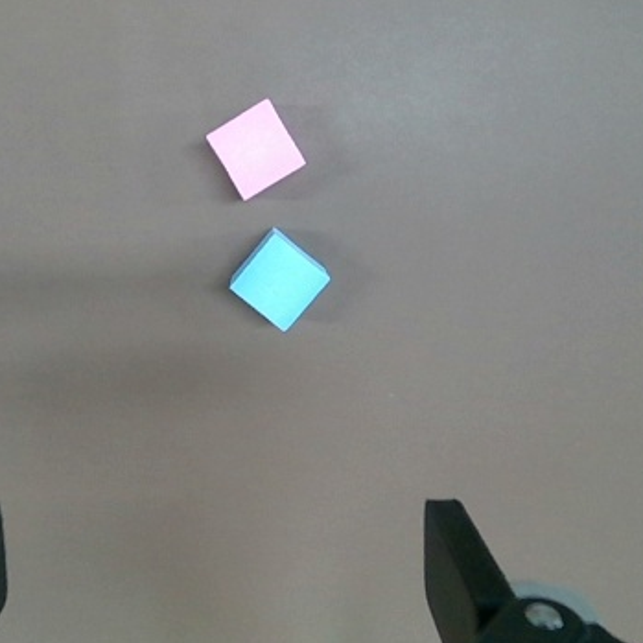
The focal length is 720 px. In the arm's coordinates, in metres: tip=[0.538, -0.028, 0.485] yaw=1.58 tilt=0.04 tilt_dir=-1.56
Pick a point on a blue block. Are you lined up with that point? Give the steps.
Blue block: pixel (280, 279)
Where the gripper would land: (265, 267)
Error right in the picture ≈ 0.013 m
Error up in the picture ≈ -0.010 m
Picture right, in the arm's axes = (cos(yaw), sin(yaw)) = (cos(1.58), sin(1.58)) = (-0.009, 1.000)
Picture up, in the arm's axes = (-sin(yaw), cos(yaw)) = (-1.000, -0.009)
Move = error right × picture right + error up × picture up = 0.013 × (-0.009, 1.000) + (-0.010) × (-1.000, -0.009) = (0.010, 0.013) m
Goal = tip + move = (0.538, -0.028) + (0.010, 0.013) = (0.548, -0.015) m
Length of the move = √(0.010² + 0.013²) = 0.016 m
Lined up (within 0.02 m)? 0.016 < 0.02, so yes
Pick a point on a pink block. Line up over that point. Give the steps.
Pink block: pixel (255, 150)
Where the gripper would land: (265, 267)
Error right in the picture ≈ -0.007 m
Error up in the picture ≈ 0.096 m
Picture right, in the arm's axes = (cos(yaw), sin(yaw)) = (cos(1.58), sin(1.58)) = (-0.009, 1.000)
Picture up, in the arm's axes = (-sin(yaw), cos(yaw)) = (-1.000, -0.009)
Move = error right × picture right + error up × picture up = -0.007 × (-0.009, 1.000) + 0.096 × (-1.000, -0.009) = (-0.096, -0.008) m
Goal = tip + move = (0.538, -0.028) + (-0.096, -0.008) = (0.442, -0.036) m
Length of the move = √((-0.096)² + (-0.008)²) = 0.096 m
Lined up before moving (within 0.02 m)? 0.096 ≥ 0.02, so no
